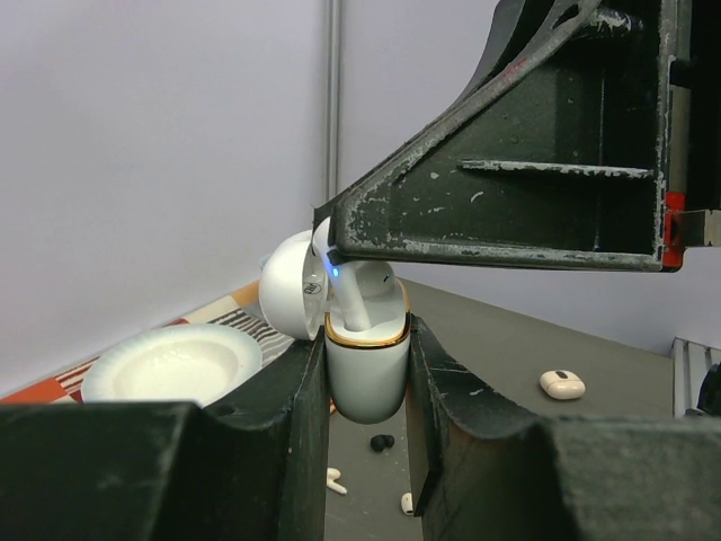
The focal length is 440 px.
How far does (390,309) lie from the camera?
0.11 m

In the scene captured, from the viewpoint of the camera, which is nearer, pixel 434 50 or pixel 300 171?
pixel 434 50

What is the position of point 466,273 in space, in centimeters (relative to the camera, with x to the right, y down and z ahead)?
(20.7, 0.4, 90.6)

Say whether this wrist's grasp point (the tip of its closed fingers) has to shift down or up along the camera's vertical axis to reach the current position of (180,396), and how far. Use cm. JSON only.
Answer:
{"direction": "down", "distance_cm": 13.3}

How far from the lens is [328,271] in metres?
0.11

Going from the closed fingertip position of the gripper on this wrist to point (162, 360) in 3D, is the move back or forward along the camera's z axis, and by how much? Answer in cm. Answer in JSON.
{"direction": "forward", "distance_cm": 44.2}

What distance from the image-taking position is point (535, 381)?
620 mm

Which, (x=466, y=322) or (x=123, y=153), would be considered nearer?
(x=123, y=153)

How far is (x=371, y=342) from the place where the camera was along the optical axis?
0.10 meters

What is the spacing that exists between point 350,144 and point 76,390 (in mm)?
687

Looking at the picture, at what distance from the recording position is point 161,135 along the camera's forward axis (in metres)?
0.66

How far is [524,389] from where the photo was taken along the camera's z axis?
603 mm

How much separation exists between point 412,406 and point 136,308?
70.5 centimetres

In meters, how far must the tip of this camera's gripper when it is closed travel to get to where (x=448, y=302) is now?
0.70

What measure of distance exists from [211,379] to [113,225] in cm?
27.3

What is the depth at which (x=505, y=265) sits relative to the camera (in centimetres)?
10.7

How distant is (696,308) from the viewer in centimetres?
71.5

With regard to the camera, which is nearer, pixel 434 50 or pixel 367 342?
pixel 367 342

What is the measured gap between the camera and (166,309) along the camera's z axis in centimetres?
74.4

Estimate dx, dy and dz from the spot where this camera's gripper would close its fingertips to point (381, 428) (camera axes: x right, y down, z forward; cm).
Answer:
(1.7, 16.8, 37.4)

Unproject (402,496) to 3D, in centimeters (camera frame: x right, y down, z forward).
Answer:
(3.6, 22.5, 43.8)

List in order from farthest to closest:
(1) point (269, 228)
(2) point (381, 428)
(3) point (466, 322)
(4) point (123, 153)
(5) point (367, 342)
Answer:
(1) point (269, 228) > (3) point (466, 322) > (4) point (123, 153) > (2) point (381, 428) > (5) point (367, 342)

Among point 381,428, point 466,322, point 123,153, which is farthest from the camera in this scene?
point 466,322

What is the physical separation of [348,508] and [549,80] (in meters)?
0.42

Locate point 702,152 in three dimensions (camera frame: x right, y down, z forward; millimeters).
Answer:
(87, -31, 113)

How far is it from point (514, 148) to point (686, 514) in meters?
0.10

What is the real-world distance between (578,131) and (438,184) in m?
0.04
